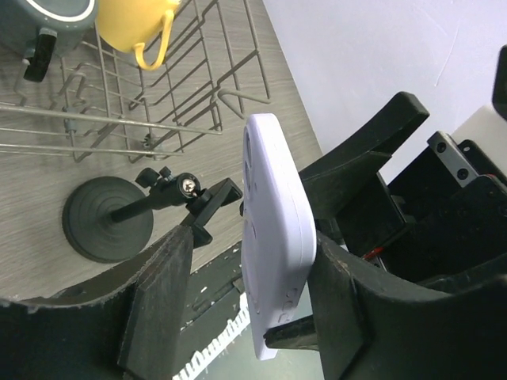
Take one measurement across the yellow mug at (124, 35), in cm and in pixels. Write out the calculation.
Physical span ≈ 8.8 cm
Edge pixels: (100, 35), (169, 35)
Span in pixels = 169 - 100 = 69 px
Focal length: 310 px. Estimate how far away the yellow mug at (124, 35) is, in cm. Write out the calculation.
Depth = focal length · physical span / span in pixels = 310 · 8.8 / 69 = 39.5 cm
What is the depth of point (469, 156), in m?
0.166
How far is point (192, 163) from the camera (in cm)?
52.7
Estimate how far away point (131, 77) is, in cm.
47.5
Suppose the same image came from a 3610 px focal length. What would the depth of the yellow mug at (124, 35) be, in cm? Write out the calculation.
Depth = focal length · physical span / span in pixels = 3610 · 8.8 / 69 = 460.4 cm
